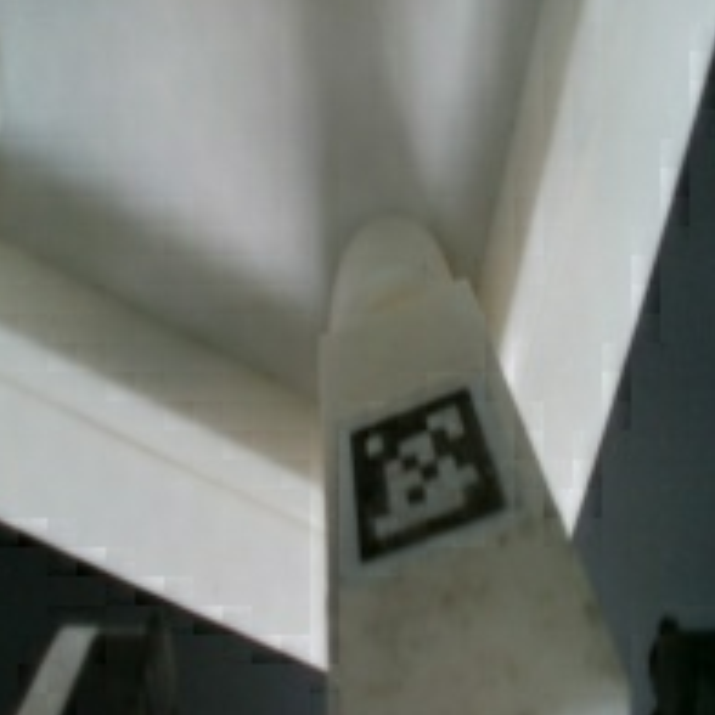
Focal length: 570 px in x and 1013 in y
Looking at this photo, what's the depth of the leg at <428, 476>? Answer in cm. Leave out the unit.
8.4
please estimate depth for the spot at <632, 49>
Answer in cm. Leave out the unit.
11.1
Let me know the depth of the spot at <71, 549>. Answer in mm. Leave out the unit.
135
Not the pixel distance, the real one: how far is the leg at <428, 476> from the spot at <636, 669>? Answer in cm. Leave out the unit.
12.9
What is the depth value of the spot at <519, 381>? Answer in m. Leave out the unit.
0.126
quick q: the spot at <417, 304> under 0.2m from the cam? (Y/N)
Y
